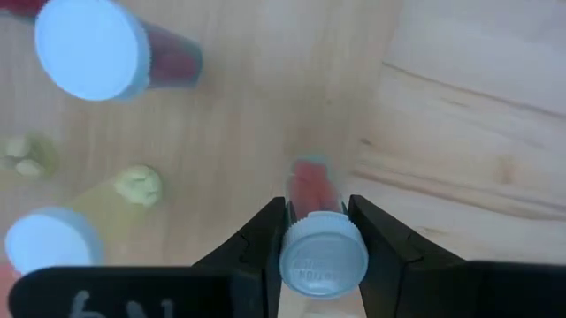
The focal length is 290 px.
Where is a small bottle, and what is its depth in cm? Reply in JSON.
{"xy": [323, 259], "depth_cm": 7.9}
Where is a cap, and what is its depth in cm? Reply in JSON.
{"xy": [51, 238], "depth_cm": 8.7}
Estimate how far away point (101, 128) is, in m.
0.147
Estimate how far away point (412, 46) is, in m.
0.173
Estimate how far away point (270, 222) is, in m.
0.083
